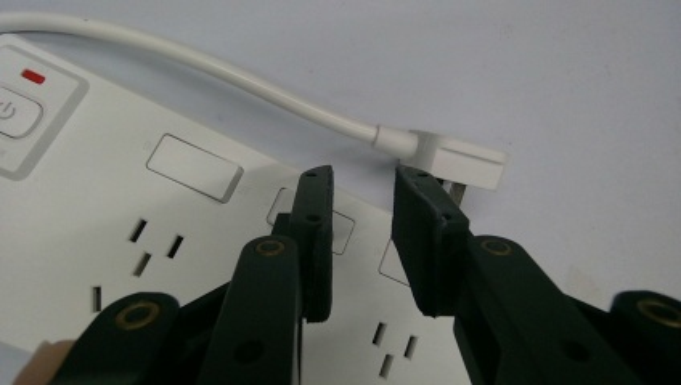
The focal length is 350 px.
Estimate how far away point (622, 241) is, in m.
0.182
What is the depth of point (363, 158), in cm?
16.0
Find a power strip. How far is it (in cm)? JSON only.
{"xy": [138, 196], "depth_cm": 11.4}
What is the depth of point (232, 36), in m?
0.155
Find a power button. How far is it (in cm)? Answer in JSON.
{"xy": [20, 108], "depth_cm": 10.9}
